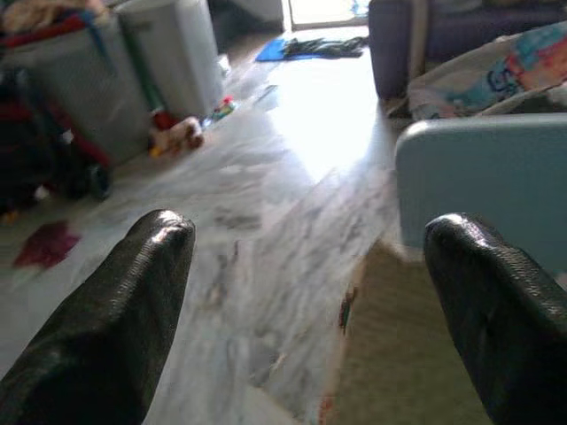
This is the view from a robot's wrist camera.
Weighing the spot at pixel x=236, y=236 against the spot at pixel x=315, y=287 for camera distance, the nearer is the spot at pixel x=315, y=287.
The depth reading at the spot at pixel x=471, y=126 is 39 cm.
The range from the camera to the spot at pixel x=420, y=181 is 43 cm.
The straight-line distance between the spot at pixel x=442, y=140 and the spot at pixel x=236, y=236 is 90 cm.
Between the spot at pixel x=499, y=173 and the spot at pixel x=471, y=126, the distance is 6 cm.
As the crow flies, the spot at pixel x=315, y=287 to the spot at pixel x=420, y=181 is 66 cm.
